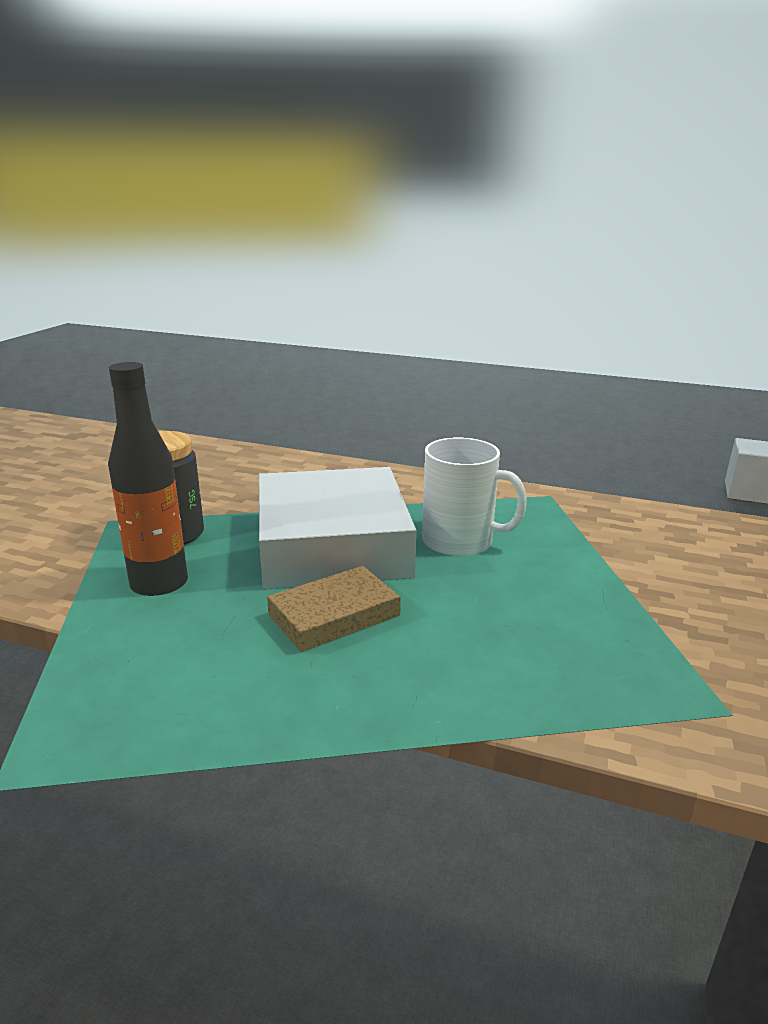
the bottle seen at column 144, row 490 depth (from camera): 68.4 cm.
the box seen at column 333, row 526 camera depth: 74.9 cm.
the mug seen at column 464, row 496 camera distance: 78.2 cm.
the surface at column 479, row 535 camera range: 81.0 cm.
